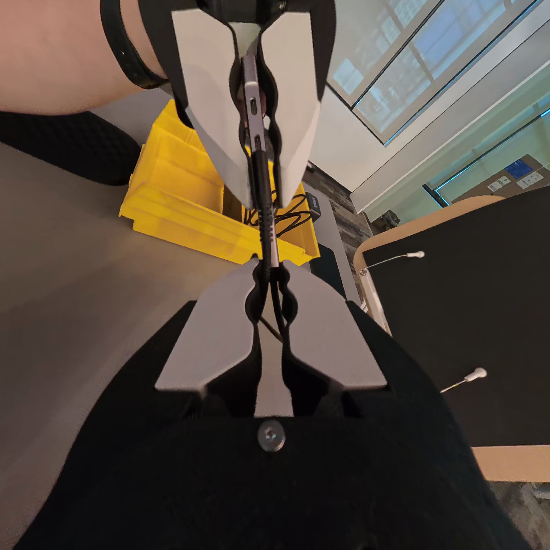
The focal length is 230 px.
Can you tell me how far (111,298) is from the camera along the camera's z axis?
0.887 ft

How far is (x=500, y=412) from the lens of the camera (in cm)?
25.1

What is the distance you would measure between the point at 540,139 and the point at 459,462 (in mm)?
5262

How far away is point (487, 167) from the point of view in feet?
11.612

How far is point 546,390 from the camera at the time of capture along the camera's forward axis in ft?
0.792

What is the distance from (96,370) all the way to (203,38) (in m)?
0.281

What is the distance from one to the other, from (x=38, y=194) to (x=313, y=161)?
10.687ft

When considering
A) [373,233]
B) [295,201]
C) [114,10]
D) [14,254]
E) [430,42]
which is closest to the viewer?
[114,10]

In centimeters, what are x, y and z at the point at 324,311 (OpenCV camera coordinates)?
(2.0, 1.4, 9.0)

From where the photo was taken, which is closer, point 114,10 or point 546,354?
point 114,10

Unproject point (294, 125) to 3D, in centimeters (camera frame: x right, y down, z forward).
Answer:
(1.0, -7.6, 11.8)

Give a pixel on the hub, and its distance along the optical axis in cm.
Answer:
(253, 104), 11.5 cm

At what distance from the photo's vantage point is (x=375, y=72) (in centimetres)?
242.8

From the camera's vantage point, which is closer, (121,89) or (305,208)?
(121,89)

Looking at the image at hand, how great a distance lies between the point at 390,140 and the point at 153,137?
11.331 ft

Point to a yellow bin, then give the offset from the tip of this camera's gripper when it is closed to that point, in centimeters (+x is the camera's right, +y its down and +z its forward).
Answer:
(184, 214), offset (-11.6, -7.2, 15.4)

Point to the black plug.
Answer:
(266, 232)

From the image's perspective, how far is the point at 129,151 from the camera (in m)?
0.373

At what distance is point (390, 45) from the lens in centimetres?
226.1

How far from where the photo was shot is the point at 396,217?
3.950m
